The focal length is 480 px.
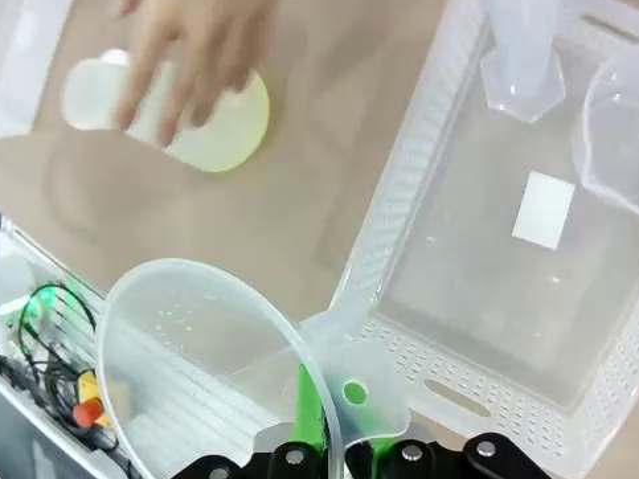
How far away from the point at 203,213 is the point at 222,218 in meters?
0.02

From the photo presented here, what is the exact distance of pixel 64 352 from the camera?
0.79 meters

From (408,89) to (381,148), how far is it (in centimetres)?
5.3

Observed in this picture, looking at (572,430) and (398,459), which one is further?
(572,430)

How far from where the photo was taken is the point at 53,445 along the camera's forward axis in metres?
0.76

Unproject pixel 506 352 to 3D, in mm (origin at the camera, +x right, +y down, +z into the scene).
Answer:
(148, 88, 352)

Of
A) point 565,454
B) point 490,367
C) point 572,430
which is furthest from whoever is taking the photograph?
point 490,367

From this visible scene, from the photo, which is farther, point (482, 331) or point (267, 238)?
point (267, 238)

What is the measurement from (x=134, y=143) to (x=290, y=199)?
197 mm

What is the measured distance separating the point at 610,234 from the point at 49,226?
24.37 inches

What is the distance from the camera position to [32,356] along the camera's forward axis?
2.513ft

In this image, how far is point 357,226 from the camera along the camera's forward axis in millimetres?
393

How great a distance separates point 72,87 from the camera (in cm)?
28.4

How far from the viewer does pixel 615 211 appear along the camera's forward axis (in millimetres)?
310

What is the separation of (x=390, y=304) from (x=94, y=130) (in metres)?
0.39

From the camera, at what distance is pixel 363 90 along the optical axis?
14.97 inches

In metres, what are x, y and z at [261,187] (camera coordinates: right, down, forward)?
(-0.052, -0.047, 0.426)

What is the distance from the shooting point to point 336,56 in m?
0.39

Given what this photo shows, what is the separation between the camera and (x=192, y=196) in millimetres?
457

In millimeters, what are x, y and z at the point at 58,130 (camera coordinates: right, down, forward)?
(-327, -143, 533)

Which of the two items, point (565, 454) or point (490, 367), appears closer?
point (565, 454)

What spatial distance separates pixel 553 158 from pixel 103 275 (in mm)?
480

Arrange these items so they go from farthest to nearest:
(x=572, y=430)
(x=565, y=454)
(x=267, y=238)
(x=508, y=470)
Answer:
(x=267, y=238)
(x=572, y=430)
(x=565, y=454)
(x=508, y=470)
